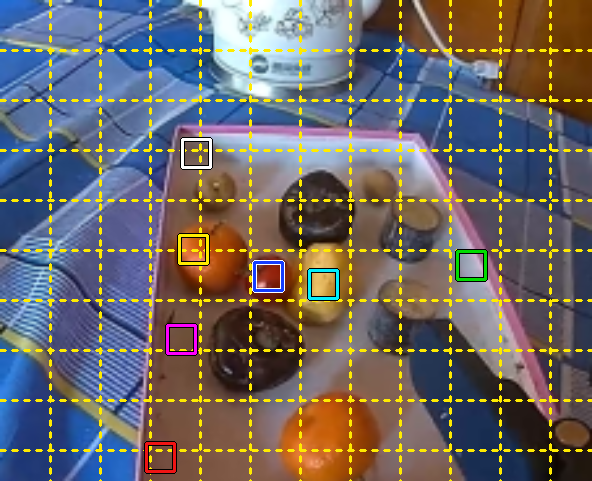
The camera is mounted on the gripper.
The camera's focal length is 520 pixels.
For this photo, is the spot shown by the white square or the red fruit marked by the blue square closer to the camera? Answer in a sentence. The red fruit marked by the blue square sits closer.
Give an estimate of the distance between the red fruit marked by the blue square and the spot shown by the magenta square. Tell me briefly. Looks like 56mm.
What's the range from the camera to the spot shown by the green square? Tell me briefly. About 305mm from the camera.
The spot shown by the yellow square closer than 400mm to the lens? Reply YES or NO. YES.
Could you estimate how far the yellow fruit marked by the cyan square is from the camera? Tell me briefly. Looks like 266mm.
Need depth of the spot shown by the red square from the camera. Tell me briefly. 208mm from the camera.
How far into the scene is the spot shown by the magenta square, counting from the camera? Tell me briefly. Somewhere near 257mm.
